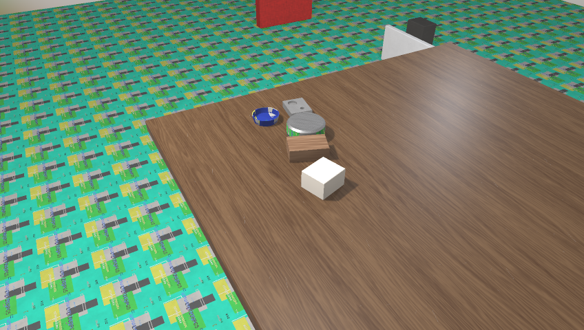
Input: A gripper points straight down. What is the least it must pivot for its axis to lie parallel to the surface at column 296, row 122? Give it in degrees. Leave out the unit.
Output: 90
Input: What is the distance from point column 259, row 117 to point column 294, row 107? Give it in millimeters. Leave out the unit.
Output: 85
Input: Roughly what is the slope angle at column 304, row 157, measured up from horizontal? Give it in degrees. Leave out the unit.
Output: 90
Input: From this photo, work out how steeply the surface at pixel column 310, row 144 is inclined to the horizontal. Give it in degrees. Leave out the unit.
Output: 0
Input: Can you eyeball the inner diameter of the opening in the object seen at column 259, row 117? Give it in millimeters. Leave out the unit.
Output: 59
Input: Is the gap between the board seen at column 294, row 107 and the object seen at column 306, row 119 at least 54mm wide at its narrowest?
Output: no
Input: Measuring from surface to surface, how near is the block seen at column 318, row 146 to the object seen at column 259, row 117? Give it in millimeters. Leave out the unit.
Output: 92
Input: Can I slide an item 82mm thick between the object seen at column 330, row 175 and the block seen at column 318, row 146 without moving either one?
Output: no
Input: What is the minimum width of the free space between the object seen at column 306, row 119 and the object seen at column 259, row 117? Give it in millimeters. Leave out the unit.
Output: 36
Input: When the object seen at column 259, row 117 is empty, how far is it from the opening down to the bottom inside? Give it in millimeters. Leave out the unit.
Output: 13
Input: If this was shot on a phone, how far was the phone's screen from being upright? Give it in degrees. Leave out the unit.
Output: 38
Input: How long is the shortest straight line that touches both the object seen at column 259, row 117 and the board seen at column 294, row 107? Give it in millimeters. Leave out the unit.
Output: 26
